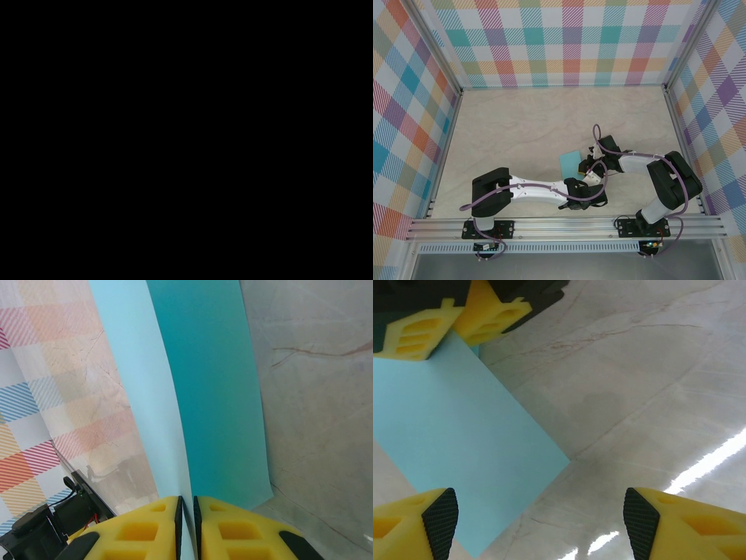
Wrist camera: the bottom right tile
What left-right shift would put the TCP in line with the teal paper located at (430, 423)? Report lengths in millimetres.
left 52 mm
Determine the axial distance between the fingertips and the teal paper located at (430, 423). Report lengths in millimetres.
about 38 mm
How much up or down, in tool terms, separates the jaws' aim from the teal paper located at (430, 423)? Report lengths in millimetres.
up 11 mm
